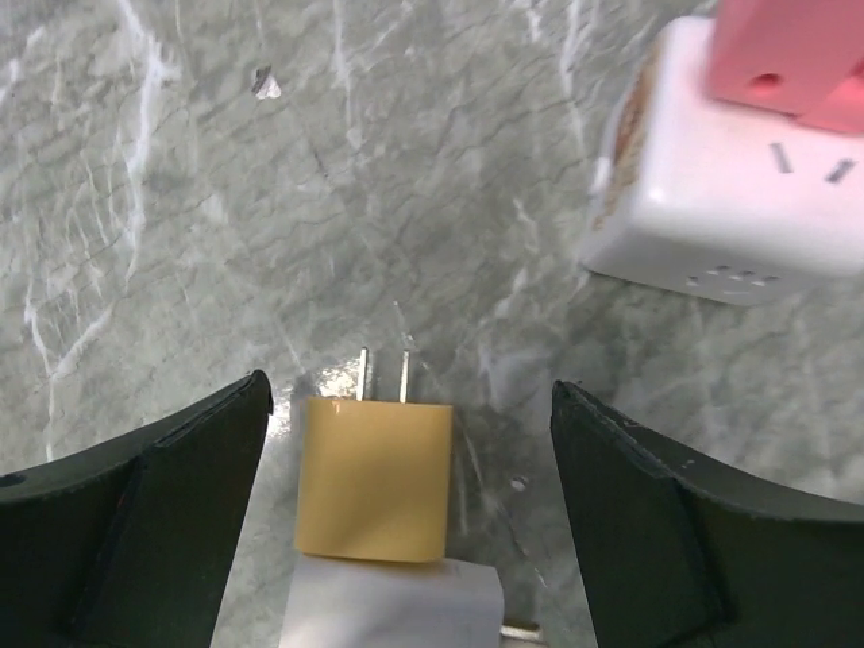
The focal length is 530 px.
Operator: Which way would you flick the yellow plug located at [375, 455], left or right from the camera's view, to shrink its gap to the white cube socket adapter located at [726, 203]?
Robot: right
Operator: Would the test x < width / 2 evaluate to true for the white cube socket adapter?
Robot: no
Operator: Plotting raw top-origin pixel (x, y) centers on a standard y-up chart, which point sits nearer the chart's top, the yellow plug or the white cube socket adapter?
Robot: the yellow plug
